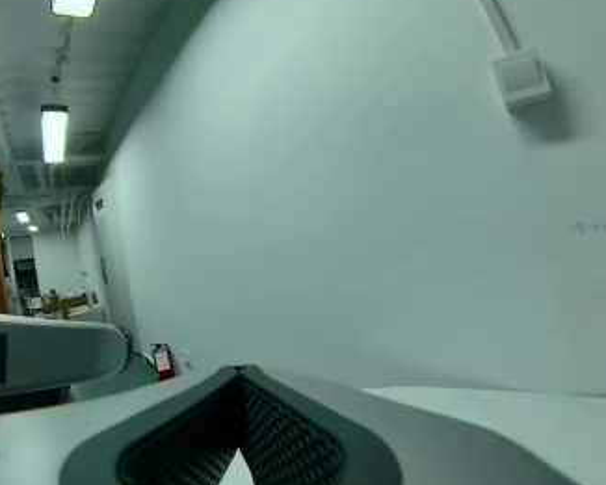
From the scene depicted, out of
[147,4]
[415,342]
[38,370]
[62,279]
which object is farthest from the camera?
[62,279]

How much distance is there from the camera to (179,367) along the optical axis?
5.623ft

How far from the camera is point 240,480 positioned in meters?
0.37

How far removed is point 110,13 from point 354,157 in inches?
68.92

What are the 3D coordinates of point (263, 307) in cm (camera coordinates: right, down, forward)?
(-14.1, 23.8, 100.6)

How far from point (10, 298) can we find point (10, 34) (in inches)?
95.20

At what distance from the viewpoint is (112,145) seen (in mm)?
2314

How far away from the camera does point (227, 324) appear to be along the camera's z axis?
1.19m

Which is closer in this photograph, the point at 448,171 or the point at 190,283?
the point at 448,171

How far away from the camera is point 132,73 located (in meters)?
1.75

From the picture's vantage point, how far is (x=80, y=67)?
4.777ft

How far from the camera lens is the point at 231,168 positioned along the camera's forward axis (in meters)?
1.03

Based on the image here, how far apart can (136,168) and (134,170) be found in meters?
0.06

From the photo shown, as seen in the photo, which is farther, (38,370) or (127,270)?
(127,270)

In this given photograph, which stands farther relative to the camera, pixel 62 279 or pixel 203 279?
pixel 62 279

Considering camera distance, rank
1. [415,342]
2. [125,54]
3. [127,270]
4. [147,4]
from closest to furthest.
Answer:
[415,342] < [147,4] < [125,54] < [127,270]

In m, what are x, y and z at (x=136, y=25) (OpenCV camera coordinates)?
(-0.997, -1.407, 1.314)

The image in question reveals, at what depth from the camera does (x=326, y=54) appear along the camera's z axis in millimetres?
676

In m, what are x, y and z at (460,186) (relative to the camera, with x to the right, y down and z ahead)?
(0.312, -0.106, 0.536)

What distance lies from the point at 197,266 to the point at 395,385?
1015mm

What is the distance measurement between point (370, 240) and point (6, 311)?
3.01 meters

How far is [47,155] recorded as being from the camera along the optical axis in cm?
192.0

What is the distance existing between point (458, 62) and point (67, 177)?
14.123ft
